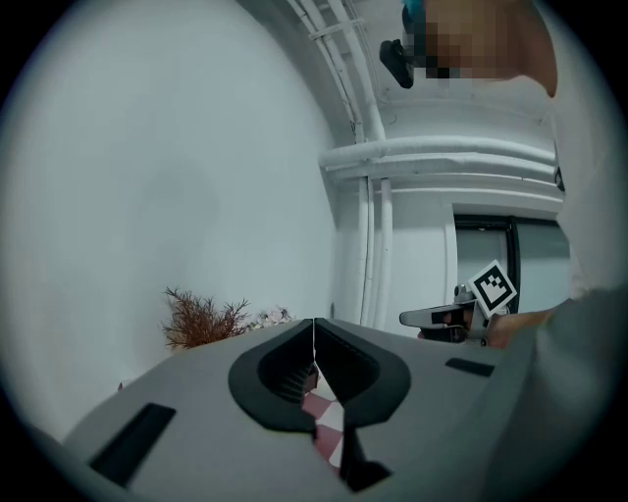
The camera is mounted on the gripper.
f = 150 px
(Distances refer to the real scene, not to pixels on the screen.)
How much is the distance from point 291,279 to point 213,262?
around 47.1 cm
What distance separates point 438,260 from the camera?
around 105.8 cm
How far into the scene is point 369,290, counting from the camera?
around 110.1 cm
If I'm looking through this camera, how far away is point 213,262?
around 43.7 cm
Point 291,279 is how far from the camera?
around 83.9 cm
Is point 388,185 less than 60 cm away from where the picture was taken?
nope
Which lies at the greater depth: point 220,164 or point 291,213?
point 291,213
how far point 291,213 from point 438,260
around 125.9 cm
